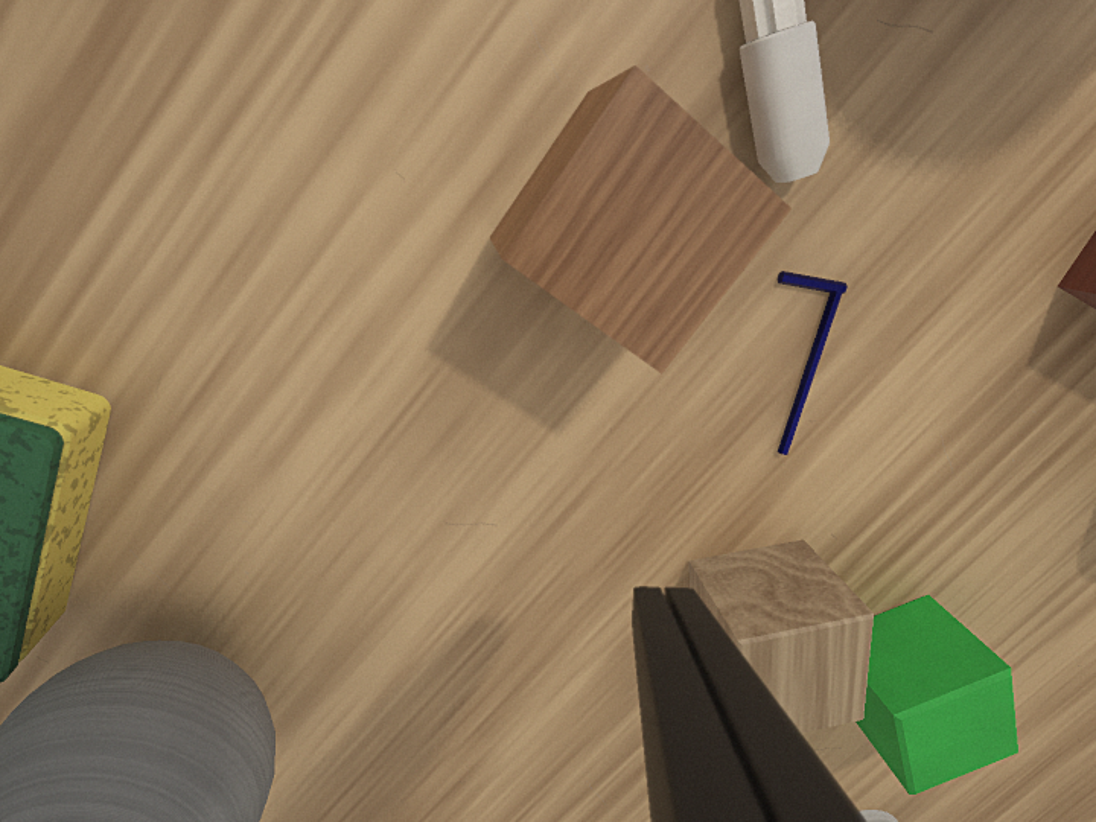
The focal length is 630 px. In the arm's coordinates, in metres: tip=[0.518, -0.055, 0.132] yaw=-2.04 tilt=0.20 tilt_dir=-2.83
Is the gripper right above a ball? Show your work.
Ball: pixel (140, 740)
Spot straight below the gripper: (584, 444)
Error right in the picture: about -0.108 m
Error up in the picture: about -0.048 m
Picture right, in the arm's axes = (cos(yaw), sin(yaw)) = (cos(-2.04), sin(-2.04)) = (-0.452, -0.892)
Picture up, in the arm's axes = (-sin(yaw), cos(yaw)) = (0.892, -0.452)
Move = error right * picture right + error up * picture up = -0.108 * (-0.452, -0.892) + (-0.048) * (0.892, -0.452) = (0.006, 0.118) m
New position = tip + move = (0.518, -0.055) + (0.006, 0.118) = (0.524, 0.063) m
Length of the move = sqrt(0.006^2 + 0.118^2) = 0.118 m
Lined up (within 0.02 m)? 0.118 >= 0.02, so no
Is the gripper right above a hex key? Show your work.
Hex key: pixel (816, 346)
Spot straight below the gripper: (584, 444)
Error right in the picture: about 0.066 m
Error up in the picture: about 0.030 m
Picture right, in the arm's axes = (cos(yaw), sin(yaw)) = (cos(-2.04), sin(-2.04)) = (-0.452, -0.892)
Picture up, in the arm's axes = (-sin(yaw), cos(yaw)) = (0.892, -0.452)
Move = error right * picture right + error up * picture up = 0.066 * (-0.452, -0.892) + 0.030 * (0.892, -0.452) = (-0.003, -0.072) m
New position = tip + move = (0.518, -0.055) + (-0.003, -0.072) = (0.515, -0.127) m
Length of the move = sqrt((-0.003)^2 + (-0.072)^2) = 0.072 m
Lined up (within 0.02 m)? 0.072 >= 0.02, so no
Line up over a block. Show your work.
Block: pixel (793, 627)
Spot straight below the gripper: (584, 444)
Error right in the picture: about 0.052 m
Error up in the picture: about -0.039 m
Picture right, in the arm's axes = (cos(yaw), sin(yaw)) = (cos(-2.04), sin(-2.04)) = (-0.452, -0.892)
Picture up, in the arm's axes = (-sin(yaw), cos(yaw)) = (0.892, -0.452)
Move = error right * picture right + error up * picture up = 0.052 * (-0.452, -0.892) + (-0.039) * (0.892, -0.452) = (-0.058, -0.029) m
New position = tip + move = (0.518, -0.055) + (-0.058, -0.029) = (0.460, -0.084) m
Length of the move = sqrt((-0.058)^2 + (-0.029)^2) = 0.065 m
Already lined up (within 0.02 m)? 0.065 >= 0.02, so no
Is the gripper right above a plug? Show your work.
Plug: pixel (784, 87)
Spot straight below the gripper: (584, 444)
Error right in the picture: about 0.038 m
Error up in the picture: about 0.095 m
Picture right, in the arm's axes = (cos(yaw), sin(yaw)) = (cos(-2.04), sin(-2.04)) = (-0.452, -0.892)
Picture up, in the arm's axes = (-sin(yaw), cos(yaw)) = (0.892, -0.452)
Move = error right * picture right + error up * picture up = 0.038 * (-0.452, -0.892) + 0.095 * (0.892, -0.452) = (0.068, -0.077) m
New position = tip + move = (0.518, -0.055) + (0.068, -0.077) = (0.586, -0.132) m
Length of the move = sqrt(0.068^2 + (-0.077)^2) = 0.103 m
Lined up (within 0.02 m)? 0.103 >= 0.02, so no
